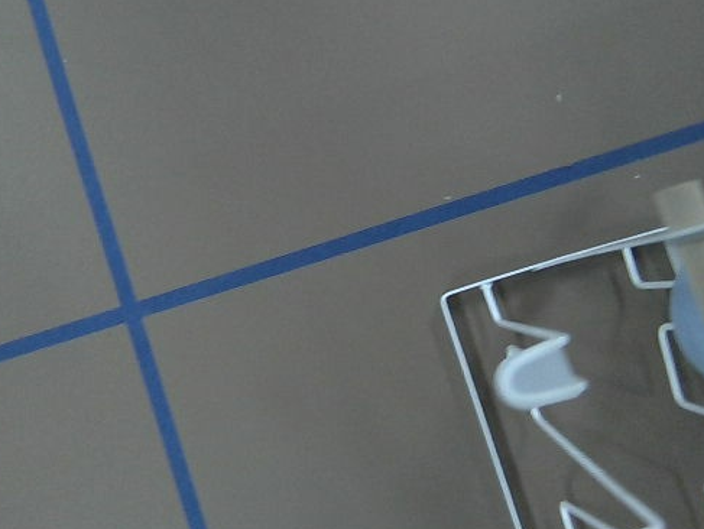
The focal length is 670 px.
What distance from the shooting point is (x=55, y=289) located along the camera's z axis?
0.402 metres

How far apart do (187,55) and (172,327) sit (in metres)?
0.166

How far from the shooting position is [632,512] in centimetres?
37.5

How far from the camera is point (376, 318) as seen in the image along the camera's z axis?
391 mm

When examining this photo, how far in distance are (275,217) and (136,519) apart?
19.7cm

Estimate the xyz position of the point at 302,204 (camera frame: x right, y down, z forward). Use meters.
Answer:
(-0.029, -0.036, 0.398)

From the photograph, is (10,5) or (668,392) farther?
(10,5)

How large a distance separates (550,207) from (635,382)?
0.109 m

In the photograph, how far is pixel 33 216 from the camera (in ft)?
1.333

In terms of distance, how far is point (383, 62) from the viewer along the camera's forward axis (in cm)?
40.1

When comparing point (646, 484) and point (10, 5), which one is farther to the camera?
point (10, 5)

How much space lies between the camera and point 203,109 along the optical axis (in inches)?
15.94

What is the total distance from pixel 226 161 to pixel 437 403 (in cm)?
19.0

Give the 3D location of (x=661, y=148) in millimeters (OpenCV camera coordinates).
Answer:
(176, -66, 389)

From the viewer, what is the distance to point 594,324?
1.257 ft

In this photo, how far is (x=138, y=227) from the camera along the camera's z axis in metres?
0.402

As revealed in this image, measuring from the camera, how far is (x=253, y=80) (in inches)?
15.92

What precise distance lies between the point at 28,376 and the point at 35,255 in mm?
74

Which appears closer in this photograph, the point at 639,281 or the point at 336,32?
the point at 639,281

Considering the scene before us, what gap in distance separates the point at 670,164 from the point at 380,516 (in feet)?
0.852

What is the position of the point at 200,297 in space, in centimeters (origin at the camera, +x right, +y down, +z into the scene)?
(-9.1, 1.9, 39.8)
